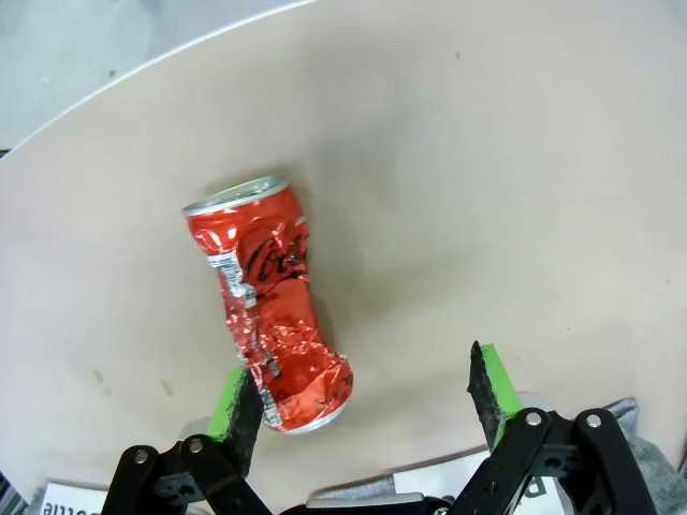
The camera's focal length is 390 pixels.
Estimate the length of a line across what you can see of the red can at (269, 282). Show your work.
Real size ≈ 12.9 cm
Endpoints: (233, 188), (324, 423)
Apparent size = √((324 − 233)² + (423 − 188)²) = 252 px
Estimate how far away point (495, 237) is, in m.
0.201
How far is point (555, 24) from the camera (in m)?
0.161
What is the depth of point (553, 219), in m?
0.197
